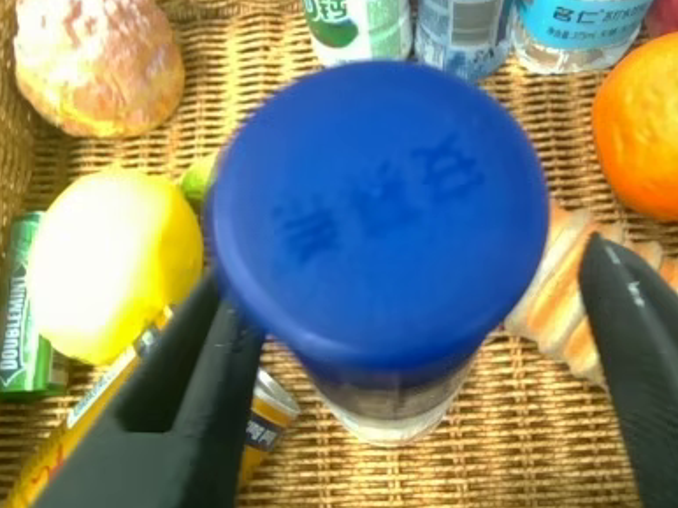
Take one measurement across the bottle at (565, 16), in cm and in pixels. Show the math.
True size ≈ 5.6 cm
Edges: (513, 16), (643, 16)
Apparent size = 643 − 513 = 130 px
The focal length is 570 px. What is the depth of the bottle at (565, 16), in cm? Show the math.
Distance from the camera = focal length × true size ÷ apparent size = 570 × 5.6 ÷ 130 = 24.6 cm
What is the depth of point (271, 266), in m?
0.07
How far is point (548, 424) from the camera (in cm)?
24.1
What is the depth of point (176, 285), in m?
0.23
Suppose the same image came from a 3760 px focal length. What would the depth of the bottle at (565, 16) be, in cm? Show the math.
Distance from the camera = focal length × true size ÷ apparent size = 3760 × 5.6 ÷ 130 = 162.0 cm
